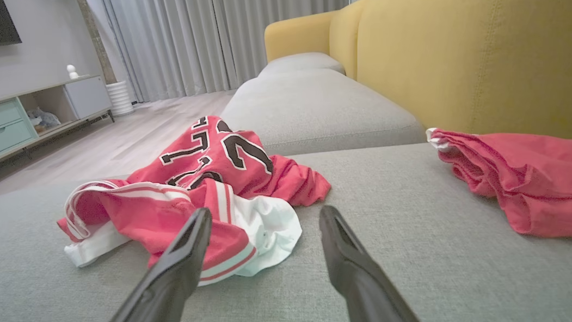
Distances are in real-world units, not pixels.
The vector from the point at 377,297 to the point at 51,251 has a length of 34.2 centimetres.
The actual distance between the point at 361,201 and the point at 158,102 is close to 393.7 centimetres.
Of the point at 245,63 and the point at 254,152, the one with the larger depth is the point at 245,63.
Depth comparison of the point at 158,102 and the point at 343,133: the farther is the point at 158,102.
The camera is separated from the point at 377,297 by 6.6 centimetres.
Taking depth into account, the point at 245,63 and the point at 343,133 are 331.8 centimetres apart.
